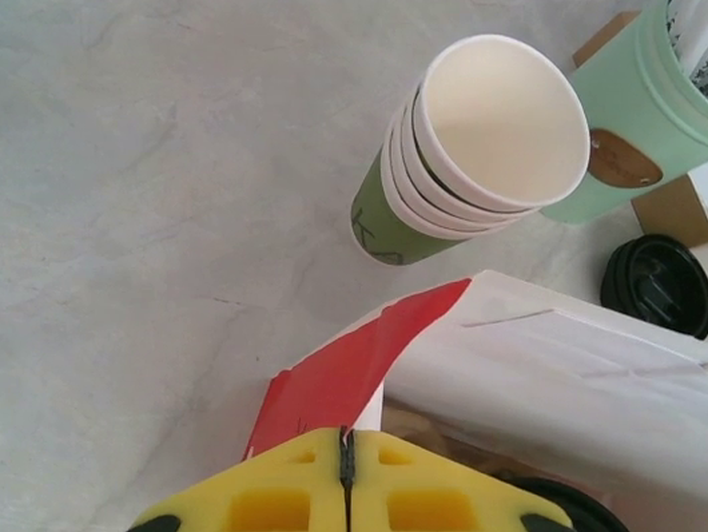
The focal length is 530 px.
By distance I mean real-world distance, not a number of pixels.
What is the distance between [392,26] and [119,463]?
38.0 centimetres

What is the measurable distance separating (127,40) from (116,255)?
157 mm

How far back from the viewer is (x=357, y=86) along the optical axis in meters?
0.408

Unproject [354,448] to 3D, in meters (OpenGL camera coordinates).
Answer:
(0.000, -0.028, -0.082)

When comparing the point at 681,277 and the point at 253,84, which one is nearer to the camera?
the point at 253,84

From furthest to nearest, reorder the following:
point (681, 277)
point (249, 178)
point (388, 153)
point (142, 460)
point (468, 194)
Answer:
point (681, 277), point (249, 178), point (142, 460), point (388, 153), point (468, 194)

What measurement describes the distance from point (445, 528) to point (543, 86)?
0.242 metres

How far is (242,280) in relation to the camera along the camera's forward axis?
342mm

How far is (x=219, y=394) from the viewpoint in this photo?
32.0 centimetres

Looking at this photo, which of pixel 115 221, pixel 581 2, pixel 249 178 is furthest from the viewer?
pixel 581 2

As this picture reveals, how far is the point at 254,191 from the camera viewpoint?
0.360m

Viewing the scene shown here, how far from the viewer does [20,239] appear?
30.8 centimetres

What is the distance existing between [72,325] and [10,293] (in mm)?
40

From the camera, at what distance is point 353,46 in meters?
0.417

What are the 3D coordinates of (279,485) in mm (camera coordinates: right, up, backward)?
(-10, -30, -71)

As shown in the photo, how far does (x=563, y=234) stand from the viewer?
16.96 inches

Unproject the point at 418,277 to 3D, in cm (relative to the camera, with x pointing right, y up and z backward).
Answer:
(4.7, -0.8, -38.1)

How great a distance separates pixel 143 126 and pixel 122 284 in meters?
0.109

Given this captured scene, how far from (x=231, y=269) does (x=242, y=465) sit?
27.4cm

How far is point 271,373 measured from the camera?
332mm

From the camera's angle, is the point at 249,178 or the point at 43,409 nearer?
the point at 43,409

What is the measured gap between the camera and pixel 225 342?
0.328 meters

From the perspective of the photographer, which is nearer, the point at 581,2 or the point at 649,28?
the point at 649,28
